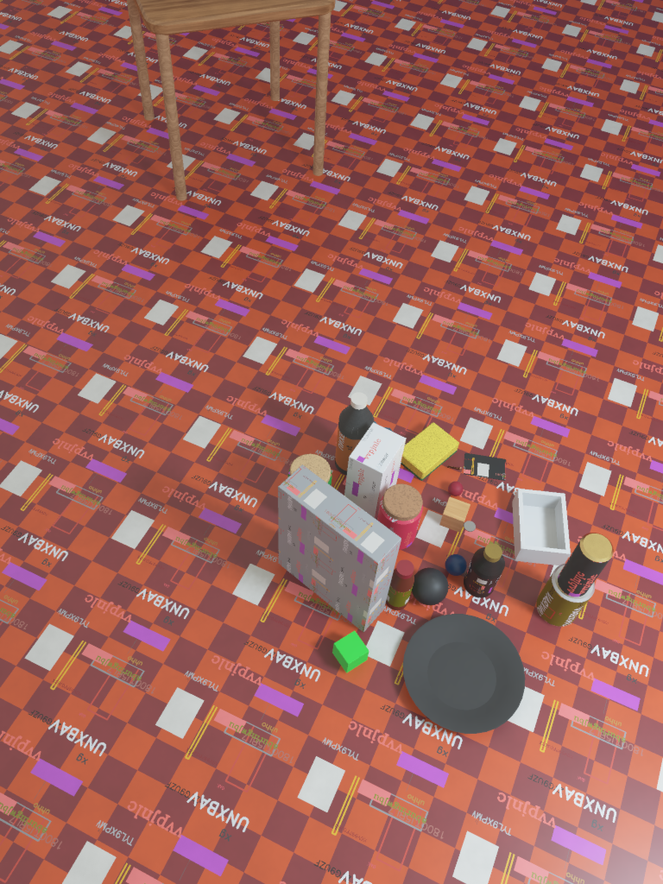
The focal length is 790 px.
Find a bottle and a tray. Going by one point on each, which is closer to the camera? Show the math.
Bottle: pixel (484, 571), depth ≈ 137.5 cm
Tray: pixel (540, 527), depth ≈ 153.9 cm
Compare the depths: 137.5 < 153.9
Closer to the camera: bottle
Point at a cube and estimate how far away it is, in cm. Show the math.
Location: (454, 514)
Opposite edges: (449, 528), (459, 501)
Size in the image = √((459 − 449)² + (528 − 501)²) = 29 px
True size ≈ 5.5 cm
Depth = focal length × true size ÷ size in the image = 790 × 5.5 ÷ 29 = 149.8 cm
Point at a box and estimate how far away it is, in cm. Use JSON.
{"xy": [374, 468], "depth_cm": 139.5}
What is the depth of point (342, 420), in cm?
148.2
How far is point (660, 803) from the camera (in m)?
1.25
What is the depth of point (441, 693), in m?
1.34
